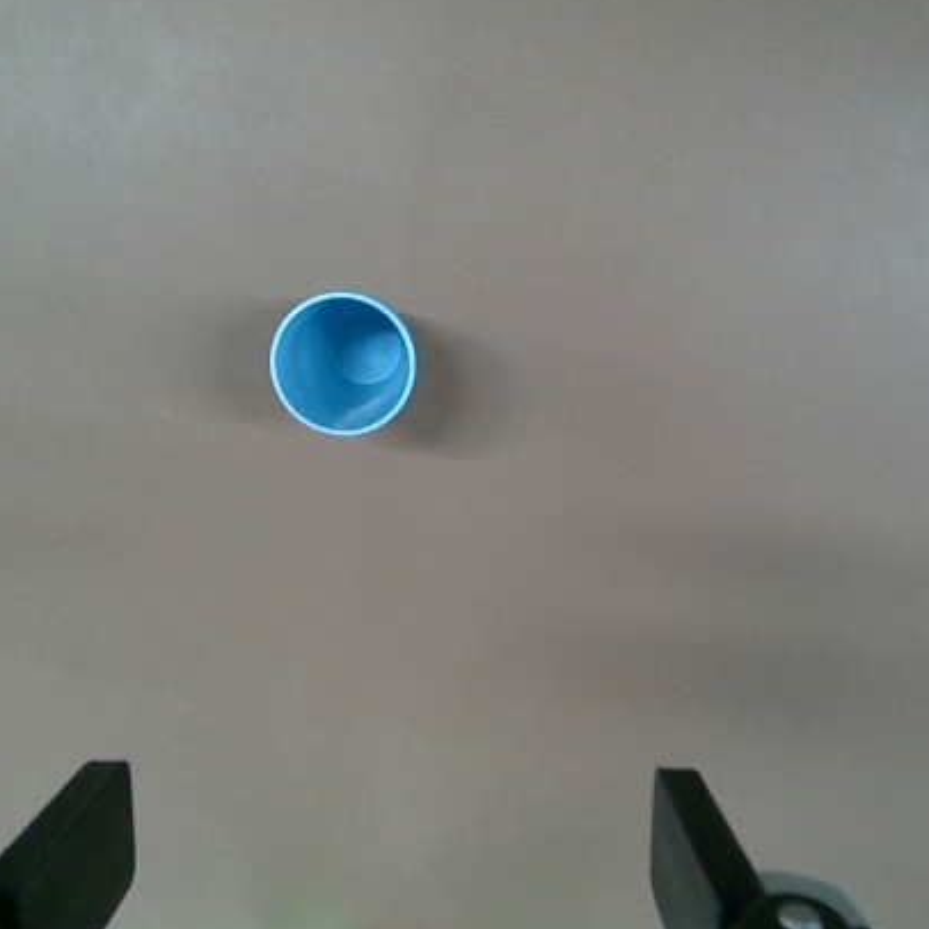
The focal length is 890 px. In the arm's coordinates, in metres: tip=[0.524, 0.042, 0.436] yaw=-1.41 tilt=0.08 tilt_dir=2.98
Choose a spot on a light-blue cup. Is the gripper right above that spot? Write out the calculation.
Light-blue cup: pixel (344, 355)
Going straight down, the gripper lands at: (452, 425)
Offset right in the image ≈ -0.070 m
Offset up in the image ≈ 0.048 m
Image right, in the arm's axes = (cos(yaw), sin(yaw)) = (cos(-1.41), sin(-1.41)) = (0.160, -0.987)
Image up, in the arm's axes = (-sin(yaw), cos(yaw)) = (0.987, 0.160)
Move = offset right × image right + offset up × image up = -0.070 × (0.160, -0.987) + 0.048 × (0.987, 0.160) = (0.036, 0.077) m
Target = tip + move = (0.524, 0.042) + (0.036, 0.077) = (0.560, 0.119) m
Length of the move = √(0.036² + 0.077²) = 0.085 m
Lined up (within 0.02 m)? 0.085 ≥ 0.02, so no
